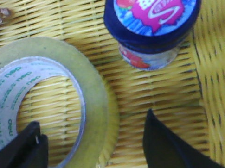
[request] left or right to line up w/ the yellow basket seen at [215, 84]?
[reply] Right.
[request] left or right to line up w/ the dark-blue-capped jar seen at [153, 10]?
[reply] Right.
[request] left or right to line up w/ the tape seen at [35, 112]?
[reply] Left.
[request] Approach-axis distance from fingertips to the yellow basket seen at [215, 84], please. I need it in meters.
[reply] 0.053 meters.
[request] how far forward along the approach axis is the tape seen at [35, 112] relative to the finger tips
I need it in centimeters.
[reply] 8.3 centimeters.
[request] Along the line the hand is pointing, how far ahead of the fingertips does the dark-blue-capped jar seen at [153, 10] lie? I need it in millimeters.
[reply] 23 millimeters.
